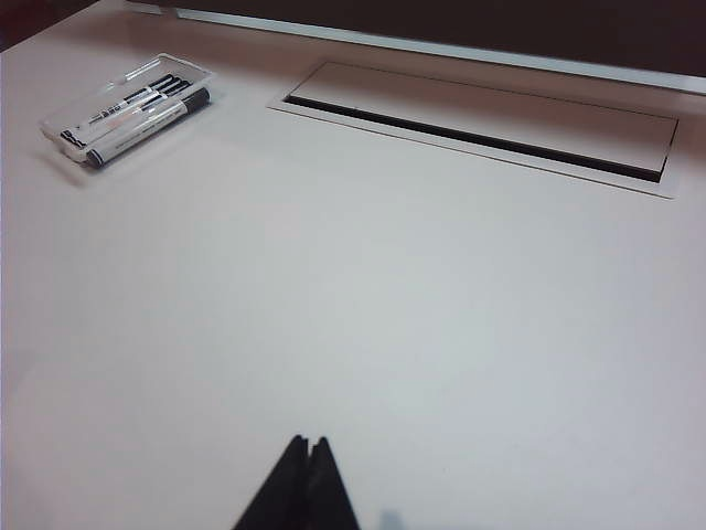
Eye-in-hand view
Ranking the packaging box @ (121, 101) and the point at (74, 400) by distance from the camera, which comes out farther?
the packaging box @ (121, 101)
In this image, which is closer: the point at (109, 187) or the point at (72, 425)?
the point at (72, 425)
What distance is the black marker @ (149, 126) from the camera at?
roughly 52.3 centimeters
